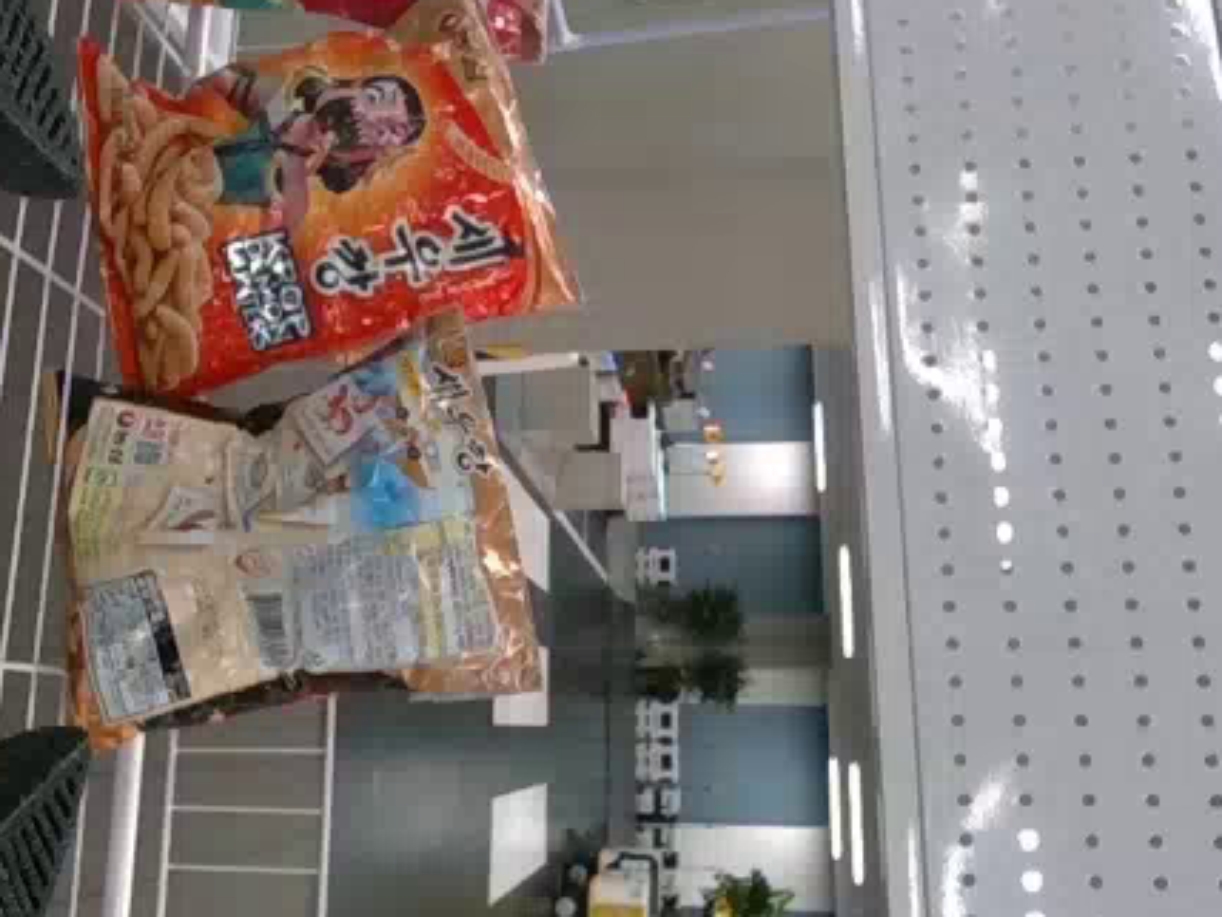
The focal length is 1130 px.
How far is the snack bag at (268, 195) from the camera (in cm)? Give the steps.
Physical size ≈ 20.1 cm
Endpoints: (100, 226), (529, 149)
Apparent size = √((529 − 100)² + (226 − 149)²) = 436 px
Distance = focal length × physical size / apparent size = 1130 × 20.1 / 436 = 52.1 cm
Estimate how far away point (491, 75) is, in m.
0.53
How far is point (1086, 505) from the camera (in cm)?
48.7
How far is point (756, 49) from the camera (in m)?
1.70
